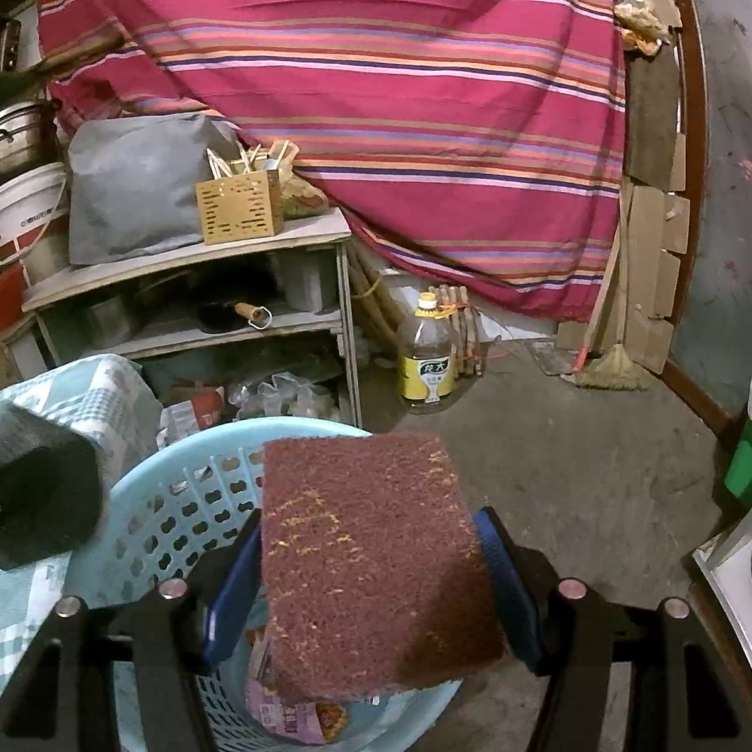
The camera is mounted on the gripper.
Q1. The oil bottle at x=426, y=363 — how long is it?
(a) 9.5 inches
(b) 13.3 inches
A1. (b)

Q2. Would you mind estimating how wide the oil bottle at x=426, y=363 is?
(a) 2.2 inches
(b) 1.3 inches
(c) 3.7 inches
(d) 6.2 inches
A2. (d)

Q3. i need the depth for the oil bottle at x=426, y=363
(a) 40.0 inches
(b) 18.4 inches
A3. (a)

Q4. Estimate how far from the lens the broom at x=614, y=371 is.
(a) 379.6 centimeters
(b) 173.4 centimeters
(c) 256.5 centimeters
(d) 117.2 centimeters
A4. (d)

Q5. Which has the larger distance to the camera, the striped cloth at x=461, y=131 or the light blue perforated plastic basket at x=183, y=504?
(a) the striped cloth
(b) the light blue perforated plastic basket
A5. (a)

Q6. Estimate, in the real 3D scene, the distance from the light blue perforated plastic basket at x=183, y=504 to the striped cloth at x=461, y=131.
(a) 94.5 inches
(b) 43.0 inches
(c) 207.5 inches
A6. (b)

